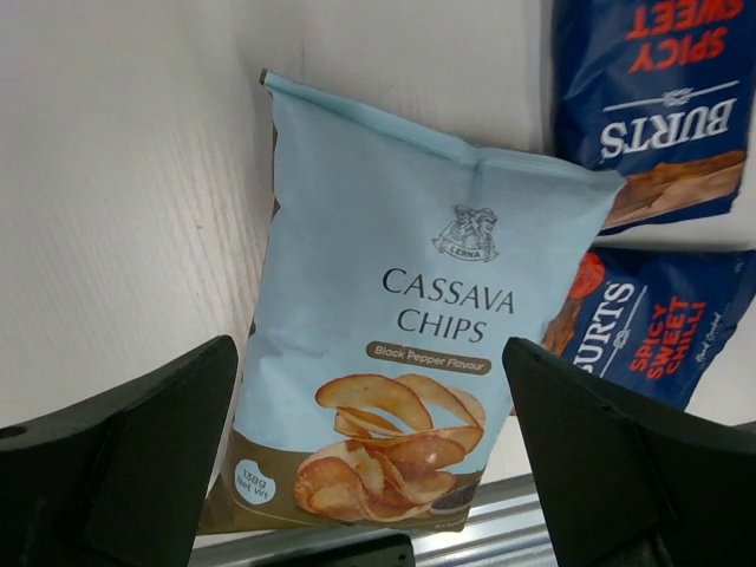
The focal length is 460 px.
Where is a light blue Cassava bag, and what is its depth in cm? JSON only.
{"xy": [423, 247], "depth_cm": 19.8}
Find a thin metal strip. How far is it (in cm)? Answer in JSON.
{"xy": [504, 532], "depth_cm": 39.2}
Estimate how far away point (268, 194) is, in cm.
25.1
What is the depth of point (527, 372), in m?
0.129
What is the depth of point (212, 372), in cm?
12.5
